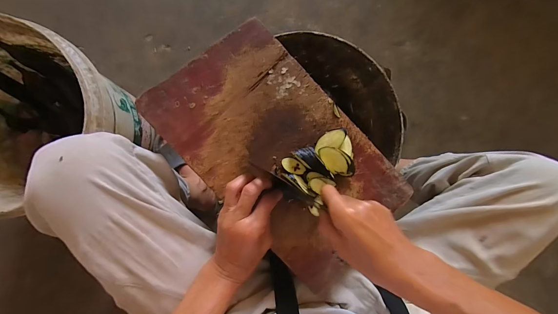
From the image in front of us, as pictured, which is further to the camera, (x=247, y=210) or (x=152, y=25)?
(x=152, y=25)

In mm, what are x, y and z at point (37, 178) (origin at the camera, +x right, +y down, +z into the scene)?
(-248, 22, 282)

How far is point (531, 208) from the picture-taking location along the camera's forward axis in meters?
0.354

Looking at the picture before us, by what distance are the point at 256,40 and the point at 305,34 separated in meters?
0.082

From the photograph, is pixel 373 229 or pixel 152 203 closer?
pixel 373 229

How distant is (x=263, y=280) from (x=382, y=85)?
358mm

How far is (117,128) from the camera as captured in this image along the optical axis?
49.1cm

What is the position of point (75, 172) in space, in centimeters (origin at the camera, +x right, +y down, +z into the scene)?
(-20.8, 1.6, 28.0)

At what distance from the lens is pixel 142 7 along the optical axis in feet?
2.284

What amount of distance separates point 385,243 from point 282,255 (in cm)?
16.2

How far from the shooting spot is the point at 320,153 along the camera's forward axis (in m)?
0.380

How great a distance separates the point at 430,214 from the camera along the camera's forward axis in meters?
0.422

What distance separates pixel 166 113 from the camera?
37.3 cm

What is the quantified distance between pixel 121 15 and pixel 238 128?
556 millimetres

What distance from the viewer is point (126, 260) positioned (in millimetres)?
304

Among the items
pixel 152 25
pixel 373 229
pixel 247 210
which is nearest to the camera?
pixel 373 229

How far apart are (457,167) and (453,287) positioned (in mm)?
246

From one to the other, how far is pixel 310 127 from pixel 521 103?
77.1 centimetres

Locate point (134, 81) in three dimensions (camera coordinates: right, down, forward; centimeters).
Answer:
(-37.9, -19.8, 72.3)

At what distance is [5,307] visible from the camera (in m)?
0.665

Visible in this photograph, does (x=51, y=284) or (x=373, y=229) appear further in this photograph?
(x=51, y=284)

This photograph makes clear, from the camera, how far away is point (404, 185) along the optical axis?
412 millimetres

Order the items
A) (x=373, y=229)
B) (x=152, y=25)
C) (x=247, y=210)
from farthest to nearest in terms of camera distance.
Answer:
(x=152, y=25) → (x=247, y=210) → (x=373, y=229)
